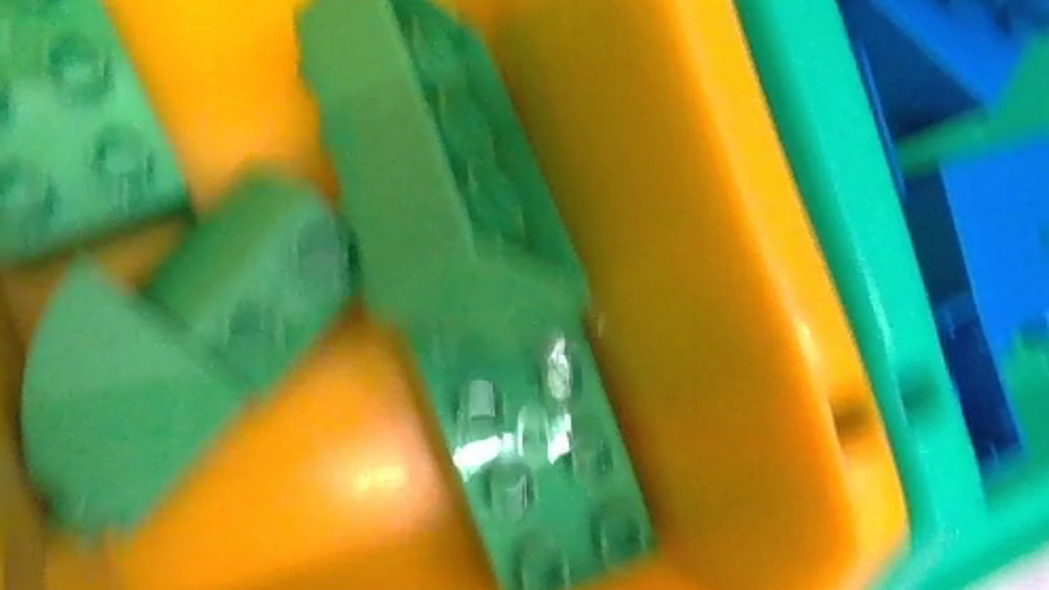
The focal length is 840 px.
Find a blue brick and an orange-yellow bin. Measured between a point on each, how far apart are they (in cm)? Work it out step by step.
Blue brick: pixel (995, 229), depth ≈ 16.9 cm
Orange-yellow bin: pixel (318, 546), depth ≈ 16.0 cm
Gap across the image ≈ 15.0 cm
Depth gap = 16.9 - 16.0 = 0.9 cm
Total distance = √(gap across the image² + depth gap²) = √(15.0² + 0.9²) = 15.0 cm
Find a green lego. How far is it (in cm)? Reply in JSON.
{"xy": [22, 85], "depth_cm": 12.9}
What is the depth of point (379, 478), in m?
0.164
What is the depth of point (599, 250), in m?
0.144
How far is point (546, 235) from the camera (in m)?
0.143
